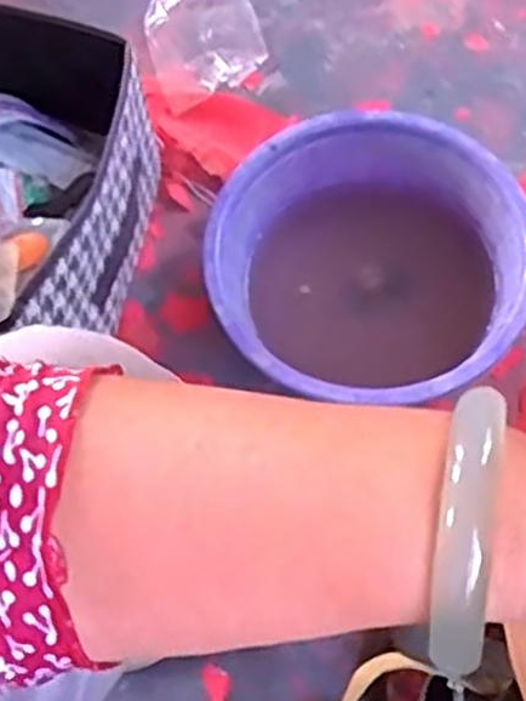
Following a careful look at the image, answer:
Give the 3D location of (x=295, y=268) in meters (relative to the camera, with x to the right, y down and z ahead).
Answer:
(0.032, -0.078, 0.873)

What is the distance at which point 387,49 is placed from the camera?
1.029m

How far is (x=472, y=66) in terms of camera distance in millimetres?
1018

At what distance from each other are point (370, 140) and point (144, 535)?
0.683m

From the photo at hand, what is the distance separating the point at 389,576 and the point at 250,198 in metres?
0.661

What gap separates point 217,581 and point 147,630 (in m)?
0.030

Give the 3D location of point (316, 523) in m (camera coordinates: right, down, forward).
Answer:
(0.014, 0.043, 0.224)

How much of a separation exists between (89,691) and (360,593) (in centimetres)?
21.4

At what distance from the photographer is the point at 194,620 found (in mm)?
243

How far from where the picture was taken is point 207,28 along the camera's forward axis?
1.043 metres

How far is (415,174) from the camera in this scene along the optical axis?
0.864 meters

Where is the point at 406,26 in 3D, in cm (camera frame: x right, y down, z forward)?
(16.6, -37.2, 103.9)

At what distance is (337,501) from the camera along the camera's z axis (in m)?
0.223

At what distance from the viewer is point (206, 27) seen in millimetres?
1045

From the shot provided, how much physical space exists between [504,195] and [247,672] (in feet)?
1.571

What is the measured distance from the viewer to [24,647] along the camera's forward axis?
0.843ft

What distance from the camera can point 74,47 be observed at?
0.861 m
